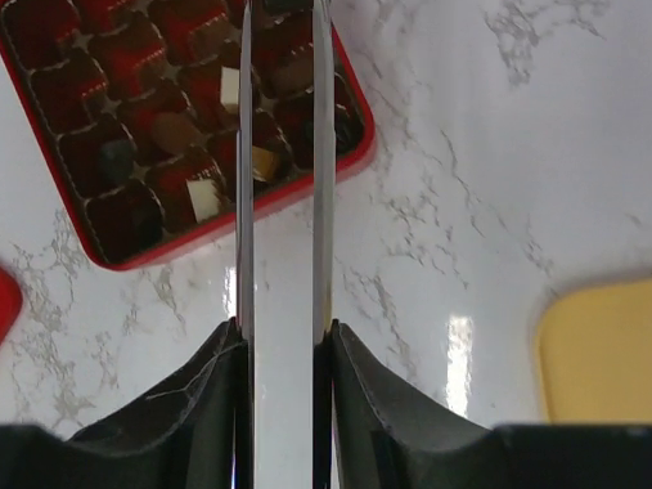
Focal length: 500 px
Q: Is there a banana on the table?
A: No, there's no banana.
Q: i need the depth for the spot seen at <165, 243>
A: 279 mm or so.
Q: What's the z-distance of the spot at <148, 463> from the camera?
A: Approximately 49 mm.
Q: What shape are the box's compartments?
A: The compartments are roughly square.
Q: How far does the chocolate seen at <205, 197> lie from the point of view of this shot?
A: It's about 309 mm away.
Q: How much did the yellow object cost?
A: I can't tell its price from the photo.
